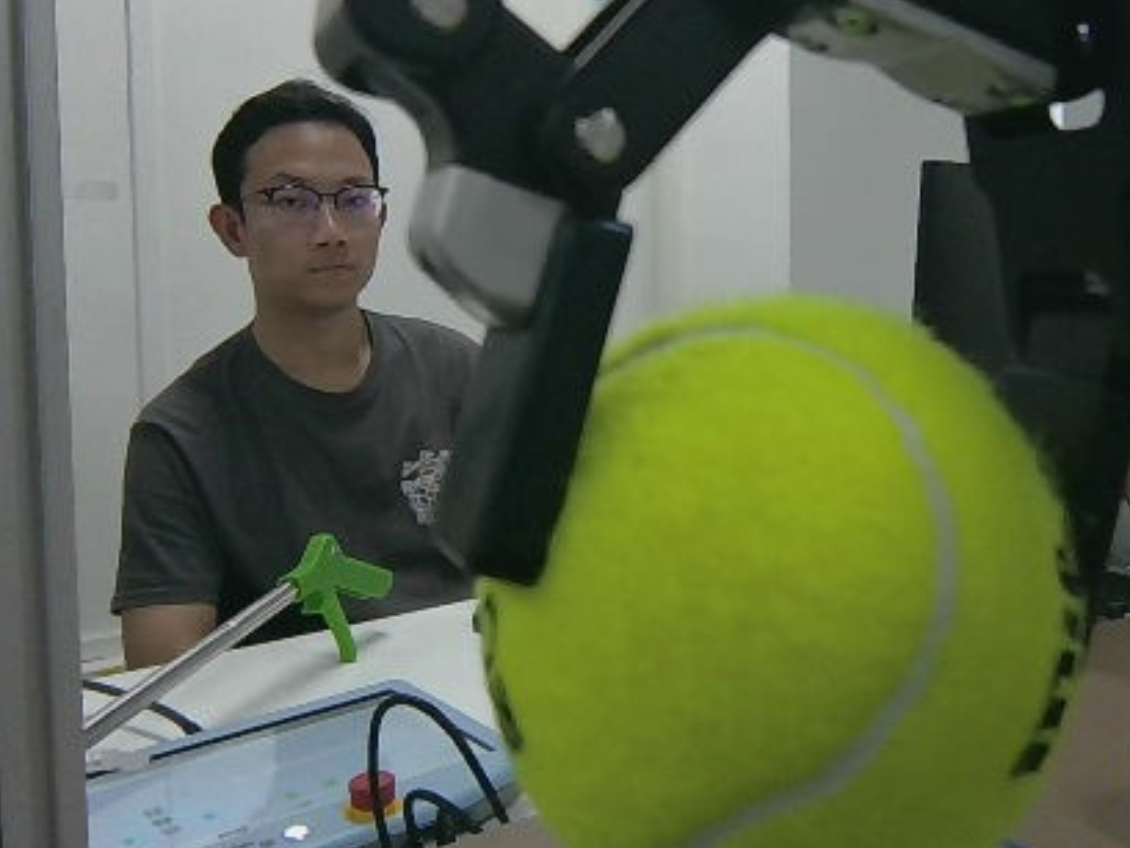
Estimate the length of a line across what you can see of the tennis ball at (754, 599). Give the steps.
Physical span ≈ 6.5 cm
Opposite edges: (567, 495), (1043, 759)
Span in the image = √((1043 − 567)² + (759 − 495)²) = 544 px
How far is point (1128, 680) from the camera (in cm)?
83.7
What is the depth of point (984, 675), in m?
0.144
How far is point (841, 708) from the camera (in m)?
0.136
